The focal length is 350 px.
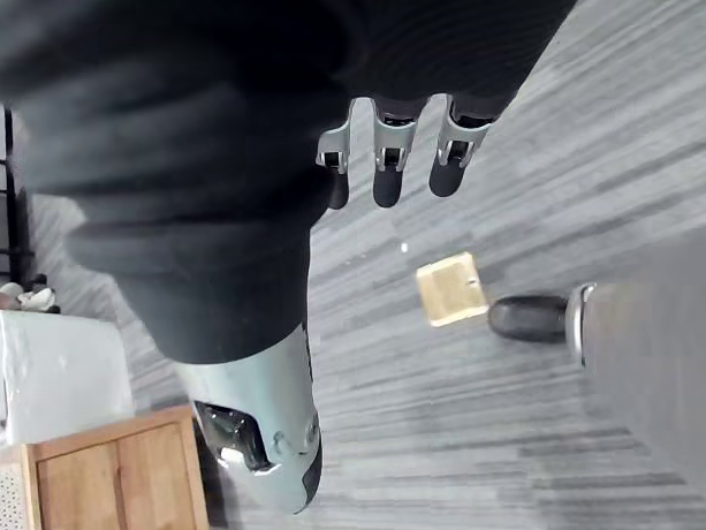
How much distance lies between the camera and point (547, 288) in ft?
1.790

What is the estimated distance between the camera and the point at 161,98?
3.9 centimetres

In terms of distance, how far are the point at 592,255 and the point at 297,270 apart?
573 mm

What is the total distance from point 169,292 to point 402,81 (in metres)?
0.058

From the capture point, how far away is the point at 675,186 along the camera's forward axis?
47.6 centimetres

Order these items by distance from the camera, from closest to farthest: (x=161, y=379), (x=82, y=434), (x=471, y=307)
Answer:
(x=471, y=307) < (x=82, y=434) < (x=161, y=379)

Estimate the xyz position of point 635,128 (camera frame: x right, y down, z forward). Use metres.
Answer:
(0.407, -0.197, 0.513)

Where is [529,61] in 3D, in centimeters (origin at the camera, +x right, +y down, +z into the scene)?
(3.9, -4.5, 7.9)

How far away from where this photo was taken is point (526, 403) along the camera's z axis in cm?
52.3

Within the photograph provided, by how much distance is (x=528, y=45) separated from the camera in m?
0.070

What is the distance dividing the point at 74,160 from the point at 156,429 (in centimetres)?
109.9

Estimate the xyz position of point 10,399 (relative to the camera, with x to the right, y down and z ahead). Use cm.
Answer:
(-111.8, 43.8, 108.4)

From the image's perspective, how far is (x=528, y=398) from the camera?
1.713 feet

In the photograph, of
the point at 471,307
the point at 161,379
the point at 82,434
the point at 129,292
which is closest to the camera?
the point at 129,292

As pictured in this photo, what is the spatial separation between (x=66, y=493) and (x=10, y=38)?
3.364 ft

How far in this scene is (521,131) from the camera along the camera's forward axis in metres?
0.590

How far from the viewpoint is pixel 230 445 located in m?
0.082

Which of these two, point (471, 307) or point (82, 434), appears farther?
point (82, 434)

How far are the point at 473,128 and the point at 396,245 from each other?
532 mm

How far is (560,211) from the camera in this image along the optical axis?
1.773 ft

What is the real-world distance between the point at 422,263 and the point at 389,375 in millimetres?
219

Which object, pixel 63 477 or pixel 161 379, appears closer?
pixel 63 477
